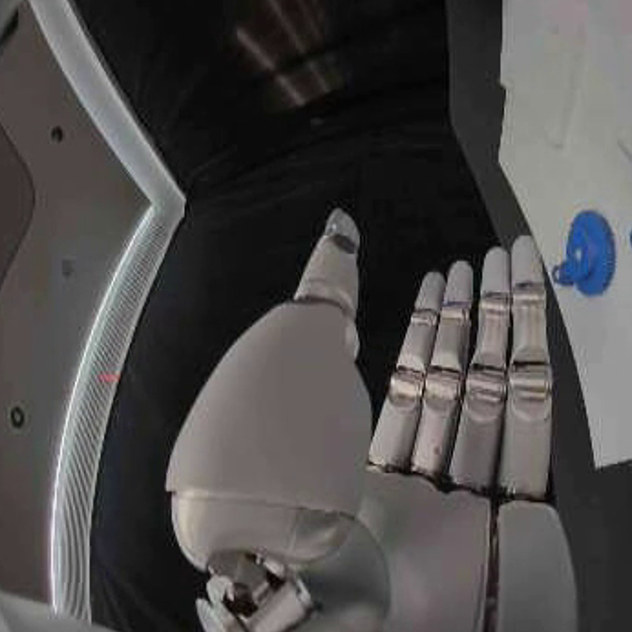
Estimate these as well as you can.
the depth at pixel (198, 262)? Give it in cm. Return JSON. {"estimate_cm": 119.4}
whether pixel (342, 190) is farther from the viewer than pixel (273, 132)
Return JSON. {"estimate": false}
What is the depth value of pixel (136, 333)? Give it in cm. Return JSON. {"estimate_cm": 122.9}
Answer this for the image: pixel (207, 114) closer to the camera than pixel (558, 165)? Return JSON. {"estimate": false}
